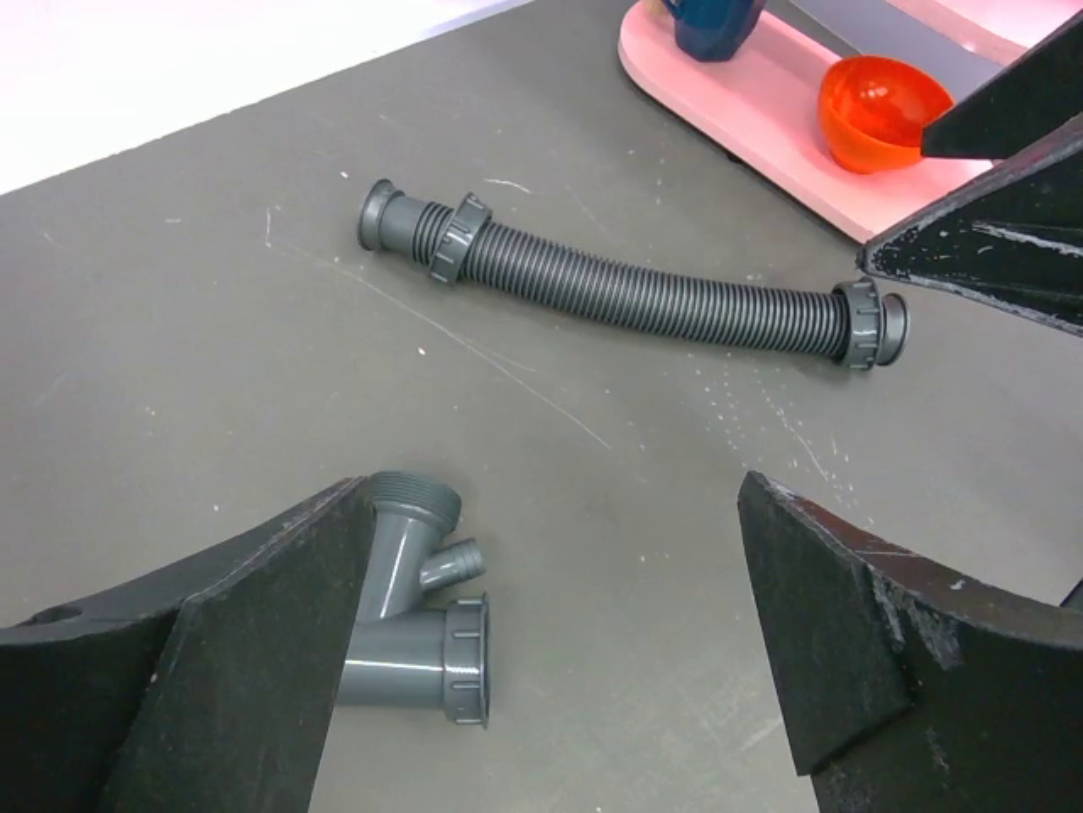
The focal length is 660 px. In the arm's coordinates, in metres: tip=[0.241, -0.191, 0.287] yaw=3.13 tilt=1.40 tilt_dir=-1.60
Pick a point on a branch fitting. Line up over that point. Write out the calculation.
Branch fitting: pixel (415, 610)
Spot straight below the gripper: (515, 678)
Error right in the image ≈ -0.056 m
Error up in the image ≈ 0.026 m
Image right, in the arm's axes = (cos(yaw), sin(yaw)) = (cos(3.13), sin(3.13)) = (-1.000, 0.012)
Image up, in the arm's axes = (-sin(yaw), cos(yaw)) = (-0.012, -1.000)
Move = error right × image right + error up × image up = -0.056 × (-1.000, 0.012) + 0.026 × (-0.012, -1.000) = (0.056, -0.027) m
Goal = tip + move = (0.241, -0.191) + (0.056, -0.027) = (0.297, -0.218) m
Distance to move = √(0.056² + (-0.027)²) = 0.062 m
Lined up to begin with (within 0.02 m)? 0.062 ≥ 0.02, so no
